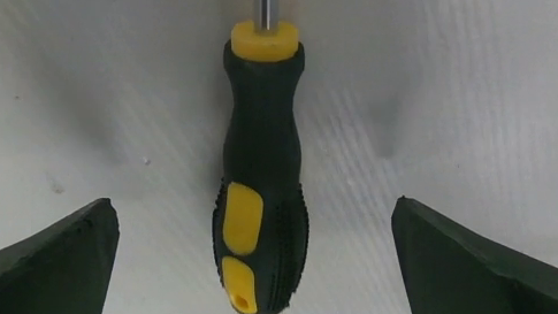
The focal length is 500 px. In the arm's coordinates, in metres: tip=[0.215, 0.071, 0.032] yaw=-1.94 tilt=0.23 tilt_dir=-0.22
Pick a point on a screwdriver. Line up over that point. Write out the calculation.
Screwdriver: pixel (259, 213)
Spot straight below the gripper: (257, 208)
Offset right in the picture ≈ 0.001 m
Offset up in the picture ≈ 0.007 m
Picture right, in the arm's axes = (cos(yaw), sin(yaw)) = (cos(-1.94), sin(-1.94)) = (-0.361, -0.933)
Picture up, in the arm's axes = (-sin(yaw), cos(yaw)) = (0.933, -0.361)
Move = offset right × picture right + offset up × picture up = 0.001 × (-0.361, -0.933) + 0.007 × (0.933, -0.361) = (0.006, -0.003) m
Target = tip + move = (0.215, 0.071) + (0.006, -0.003) = (0.221, 0.068) m
Distance to move = √(0.006² + (-0.003)²) = 0.007 m
Lined up before the move (within 0.02 m)? 0.007 < 0.02, so yes
